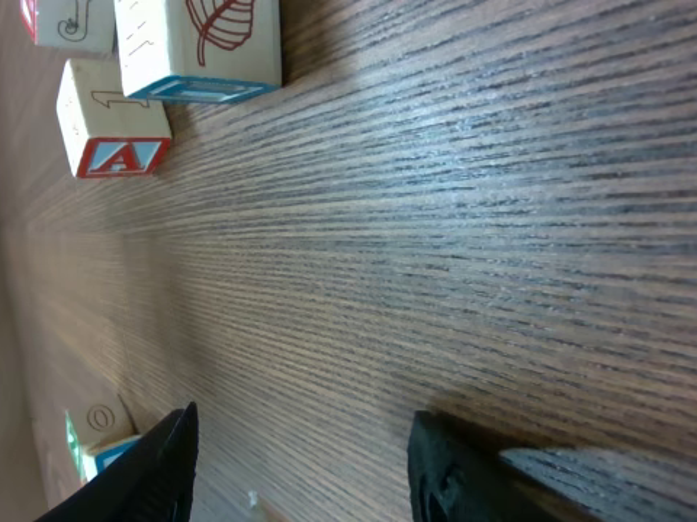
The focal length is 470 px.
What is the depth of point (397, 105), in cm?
8.8
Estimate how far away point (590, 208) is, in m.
0.07
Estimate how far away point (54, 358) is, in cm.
45.3
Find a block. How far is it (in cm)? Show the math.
Position in the image: (113, 125)
Edge pixels: (113, 61), (113, 177)
Span in the image = 177 - 61 = 116 px
True span: about 4.1 cm
Distance from the camera = focal length * true span / span in the image = 470 * 4.1 / 116 = 16.6 cm
